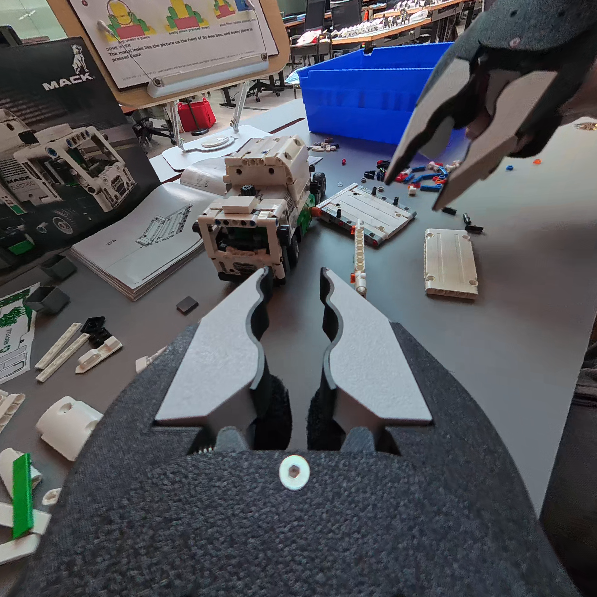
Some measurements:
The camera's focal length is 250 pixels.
Find the depth of the open booklet at pixel (145, 238).
[A] 5.5 centimetres [B] 33.2 centimetres [C] 10.1 centimetres [D] 18.3 centimetres
[B] 33.2 centimetres
is the camera less than 20 centimetres away from the blue bin at pixel (362, 97)
[A] No [B] Yes
[A] No
camera distance: the box at pixel (58, 145) less than the point at (154, 149)?
[A] No [B] Yes
[B] Yes
ok so the narrow white plate at pixel (451, 261) and the point at (449, 386), which one is further away from the camera in this shot
[A] the narrow white plate at pixel (451, 261) [B] the point at (449, 386)
[A] the narrow white plate at pixel (451, 261)
How far does the desk at pixel (484, 372) lie from the point of view of this shot?
[A] 29.6 centimetres [B] 17.0 centimetres
[B] 17.0 centimetres
